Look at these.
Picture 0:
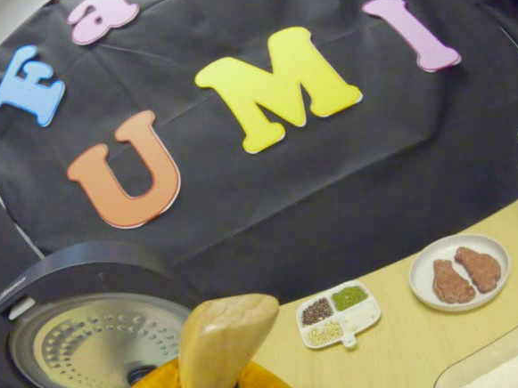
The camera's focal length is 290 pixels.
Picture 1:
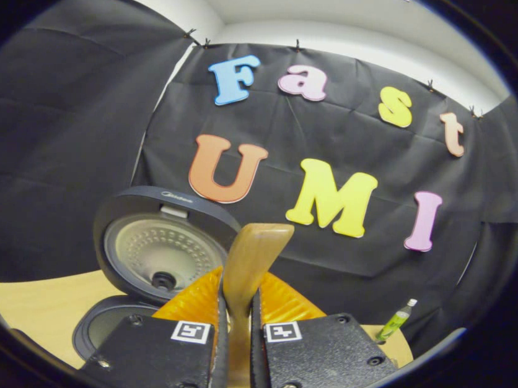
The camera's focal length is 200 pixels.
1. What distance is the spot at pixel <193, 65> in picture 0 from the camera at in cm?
The depth is 69.1 cm.
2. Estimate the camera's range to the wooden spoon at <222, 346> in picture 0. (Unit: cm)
Roughly 8.1 cm from the viewpoint.
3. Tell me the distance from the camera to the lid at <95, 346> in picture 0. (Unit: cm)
That's 16.6 cm.
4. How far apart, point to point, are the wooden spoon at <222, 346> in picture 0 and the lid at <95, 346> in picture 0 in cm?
Estimated: 16.0 cm.
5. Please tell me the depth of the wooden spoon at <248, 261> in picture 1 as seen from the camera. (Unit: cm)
The camera is 9.6 cm from the wooden spoon at <248, 261> in picture 1.
